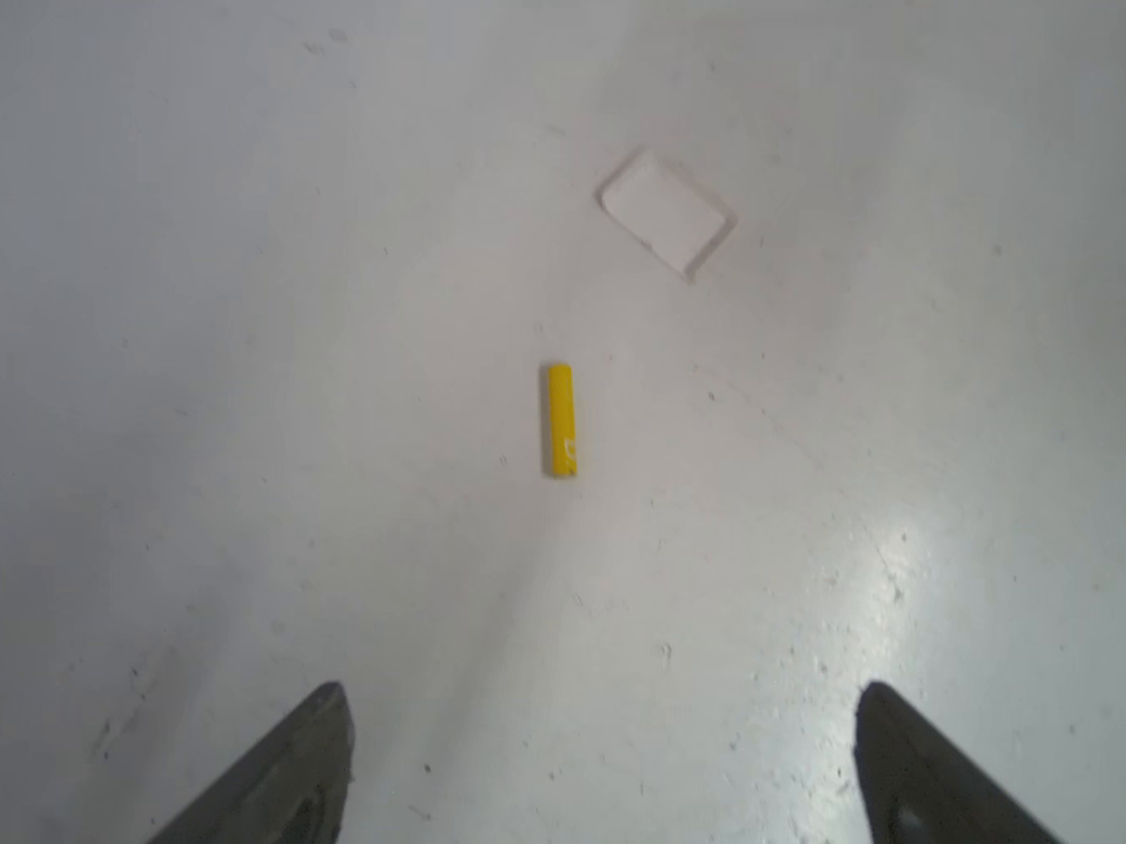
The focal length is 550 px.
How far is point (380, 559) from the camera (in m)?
0.21
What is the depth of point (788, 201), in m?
0.26
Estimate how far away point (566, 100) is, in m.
0.28
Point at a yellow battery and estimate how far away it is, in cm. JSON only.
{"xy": [563, 427], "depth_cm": 22.2}
